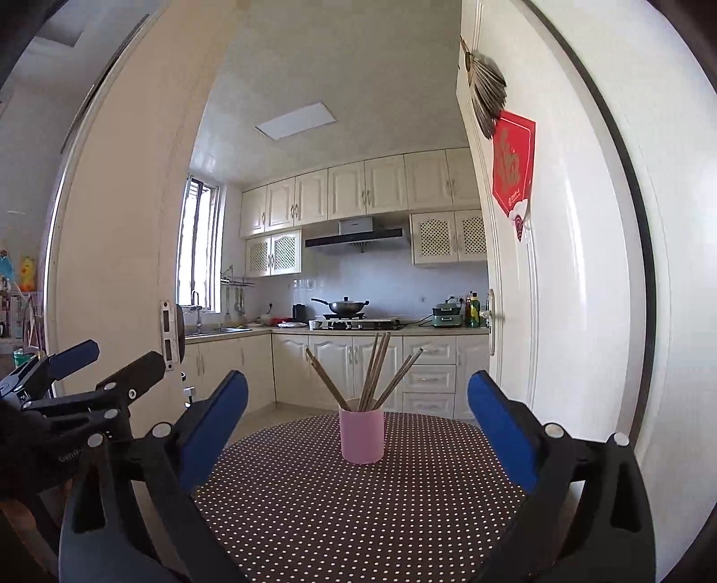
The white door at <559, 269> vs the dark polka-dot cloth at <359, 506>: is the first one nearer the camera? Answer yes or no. no
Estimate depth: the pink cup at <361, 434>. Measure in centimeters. about 41.9 cm
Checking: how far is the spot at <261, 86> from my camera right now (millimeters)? about 1253 mm
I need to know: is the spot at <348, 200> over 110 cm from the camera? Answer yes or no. yes
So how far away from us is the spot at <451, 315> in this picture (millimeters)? about 2002 mm
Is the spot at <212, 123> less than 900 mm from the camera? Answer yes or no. no
